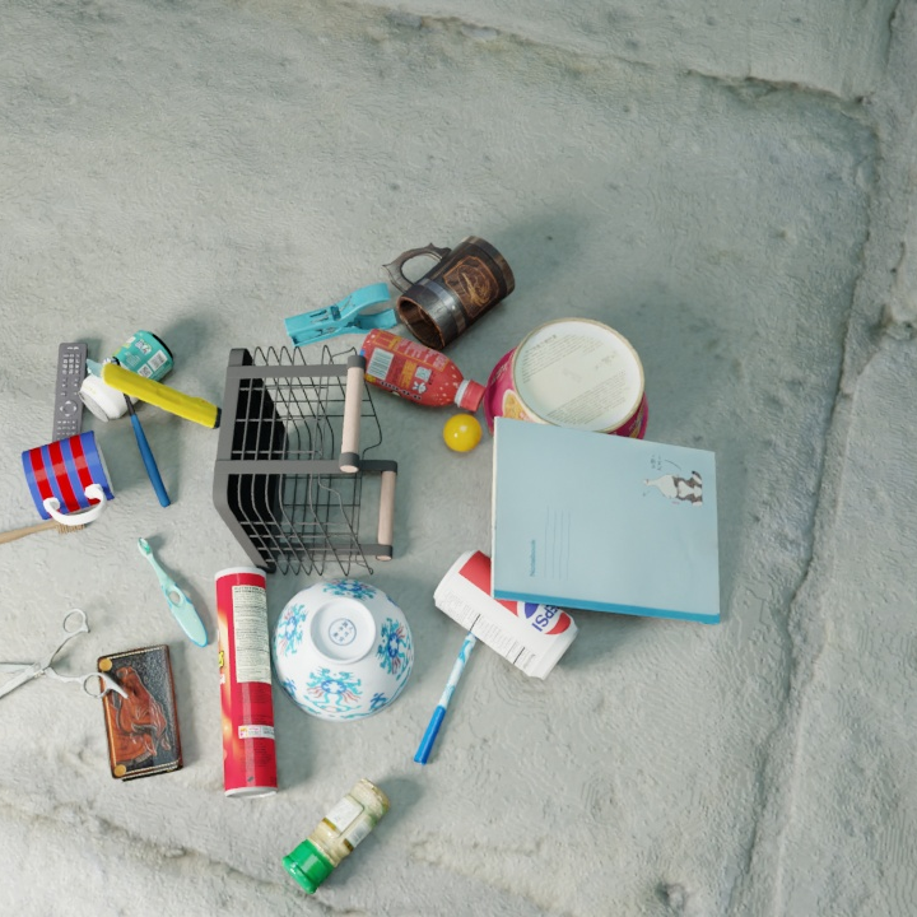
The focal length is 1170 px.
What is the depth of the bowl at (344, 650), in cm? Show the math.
Edge pixels: (343, 578), (343, 721)
Actual size: about 13.8 cm
Apparent size = 721 - 578 = 143 px
Distance from the camera = focal length * actual size / apparent size = 1170 * 13.8 / 143 = 112.9 cm
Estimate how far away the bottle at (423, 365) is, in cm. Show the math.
Edge pixels: (361, 350), (481, 399)
Actual size: about 14.0 cm
Apparent size = sqrt((481 - 361)^2 + (399 - 350)^2) = 130 px
Distance from the camera = focal length * actual size / apparent size = 1170 * 14.0 / 130 = 126.0 cm
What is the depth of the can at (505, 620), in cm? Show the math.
Edge pixels: (447, 571), (562, 655)
Actual size: about 13.9 cm
Apparent size = sqrt((562 - 447)^2 + (655 - 571)^2) = 142 px
Distance from the camera = focal length * actual size / apparent size = 1170 * 13.9 / 142 = 114.5 cm
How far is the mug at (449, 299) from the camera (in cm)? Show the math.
Edge pixels: (399, 320), (491, 244)
Actual size: about 13.1 cm
Apparent size = sqrt((491 - 399)^2 + (320 - 244)^2) = 119 px
Distance from the camera = focal length * actual size / apparent size = 1170 * 13.1 / 119 = 128.8 cm
